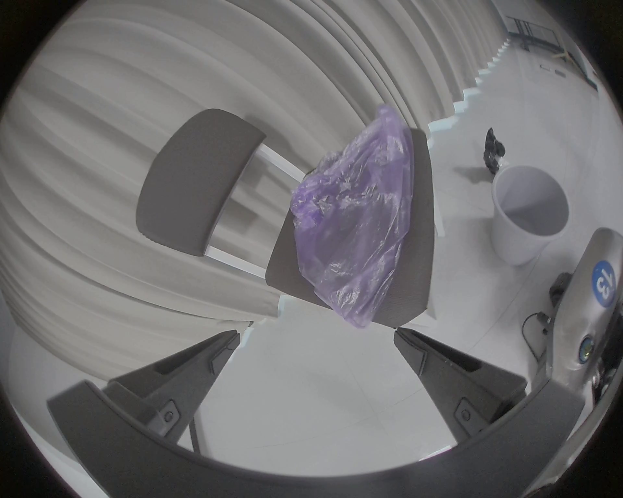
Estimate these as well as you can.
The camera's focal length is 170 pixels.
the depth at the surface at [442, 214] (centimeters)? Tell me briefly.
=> The range from the camera to the surface at [442, 214] is 56.3 cm.
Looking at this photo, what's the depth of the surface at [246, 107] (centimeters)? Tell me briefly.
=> From where the picture was taken, the surface at [246, 107] is about 42.4 cm away.
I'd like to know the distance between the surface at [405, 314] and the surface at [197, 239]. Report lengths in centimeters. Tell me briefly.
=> The surface at [405, 314] and the surface at [197, 239] sit about 40.7 cm from each other.
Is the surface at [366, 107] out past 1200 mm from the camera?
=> No
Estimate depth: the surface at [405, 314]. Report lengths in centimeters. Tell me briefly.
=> The surface at [405, 314] lies at roughly 17.1 cm from the camera.
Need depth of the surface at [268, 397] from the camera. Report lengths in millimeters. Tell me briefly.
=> In camera coordinates, the surface at [268, 397] has a depth of 763 mm.
